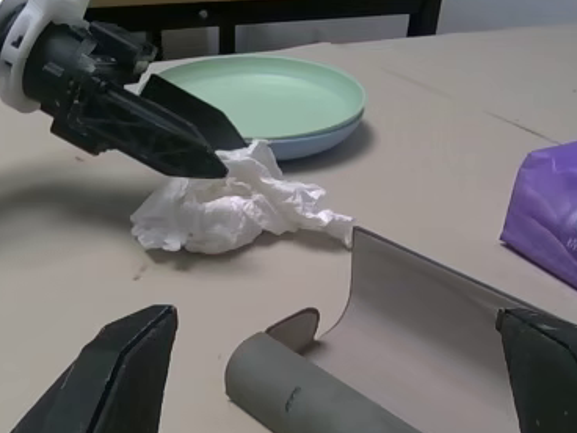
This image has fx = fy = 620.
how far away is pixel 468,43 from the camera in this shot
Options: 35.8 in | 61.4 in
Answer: 35.8 in
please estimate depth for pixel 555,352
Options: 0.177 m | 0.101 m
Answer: 0.101 m
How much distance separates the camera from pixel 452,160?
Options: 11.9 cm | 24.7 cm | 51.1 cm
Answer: 51.1 cm
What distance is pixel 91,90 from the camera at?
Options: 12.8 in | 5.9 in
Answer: 12.8 in
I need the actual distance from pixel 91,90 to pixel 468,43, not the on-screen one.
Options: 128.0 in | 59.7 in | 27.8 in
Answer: 27.8 in
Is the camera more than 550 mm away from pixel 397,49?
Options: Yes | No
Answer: Yes
